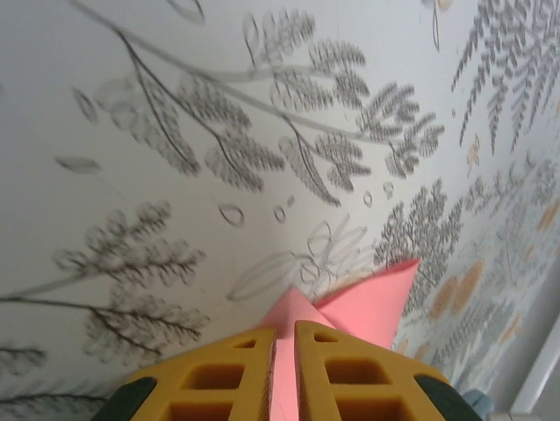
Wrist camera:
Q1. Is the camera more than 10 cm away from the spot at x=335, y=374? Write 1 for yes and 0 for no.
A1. 0

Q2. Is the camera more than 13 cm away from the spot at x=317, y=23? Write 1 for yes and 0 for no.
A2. 0

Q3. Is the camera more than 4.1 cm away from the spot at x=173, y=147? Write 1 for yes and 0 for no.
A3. 1

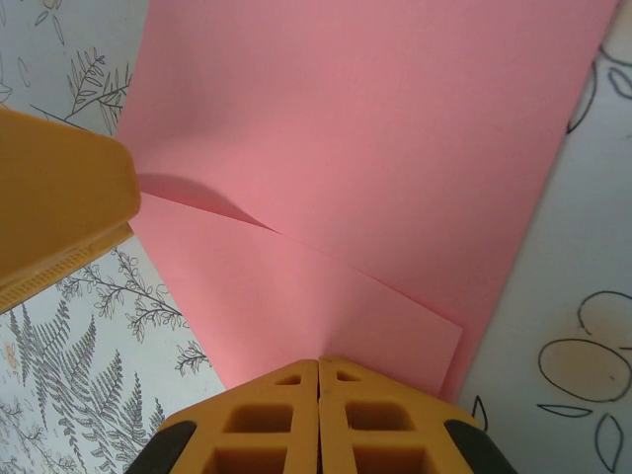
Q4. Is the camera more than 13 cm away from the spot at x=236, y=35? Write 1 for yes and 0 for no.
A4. 0

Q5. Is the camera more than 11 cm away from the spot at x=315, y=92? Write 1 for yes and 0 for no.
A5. 0

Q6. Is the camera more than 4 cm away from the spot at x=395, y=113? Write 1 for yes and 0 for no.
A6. 1

